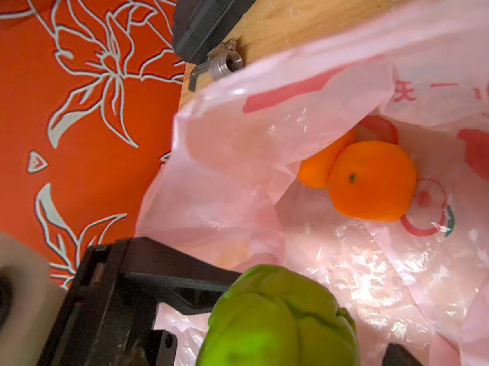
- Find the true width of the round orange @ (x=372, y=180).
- 2.8 inches
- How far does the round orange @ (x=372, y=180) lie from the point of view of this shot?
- 9.1 inches
